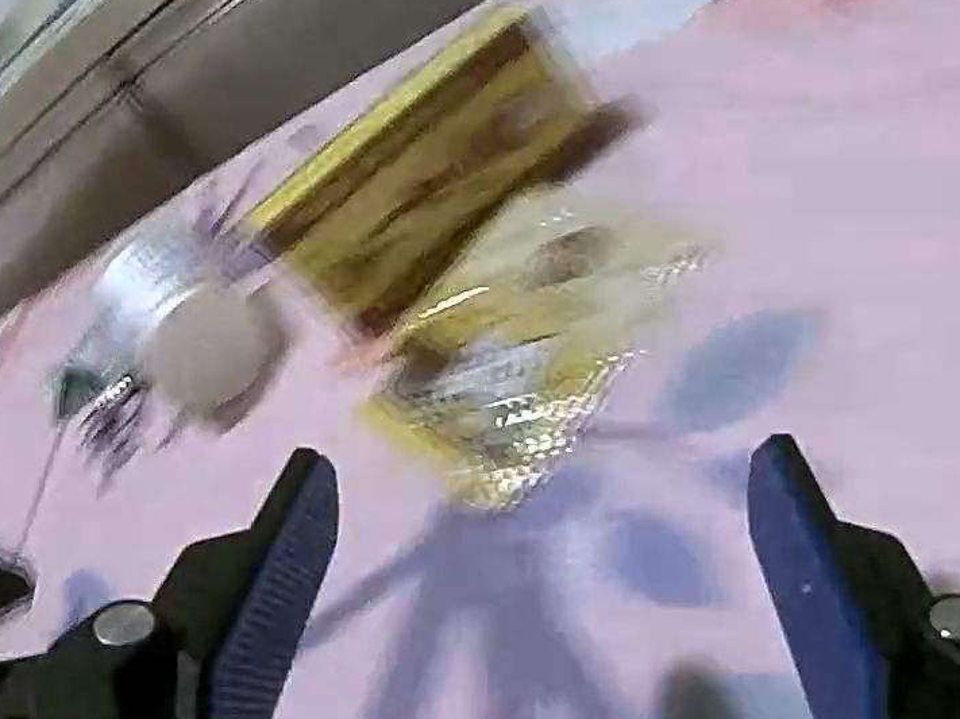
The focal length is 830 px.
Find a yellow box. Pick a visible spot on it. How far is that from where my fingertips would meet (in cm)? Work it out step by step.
Where the fingertips would meet: pixel (546, 470), depth ≈ 12.9 cm
Yellow box: pixel (425, 173), depth ≈ 28.0 cm
Ahead = object depth − fingertip depth = 28.0 − 12.9 = 15.1 cm
Right of the fingertips ≈ -4.0 cm
Down from the fingertips ≈ -6.0 cm
Straight-line distance = √(ahead² + right² + down²) = √(15.1² + (-4.0)² + (-6.0)²) = 16.7 cm
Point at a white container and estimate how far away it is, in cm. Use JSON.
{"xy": [189, 314], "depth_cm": 29.7}
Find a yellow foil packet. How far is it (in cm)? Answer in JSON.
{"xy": [534, 362], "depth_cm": 24.1}
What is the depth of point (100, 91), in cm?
66.3
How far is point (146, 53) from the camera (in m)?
0.662
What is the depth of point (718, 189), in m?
0.249
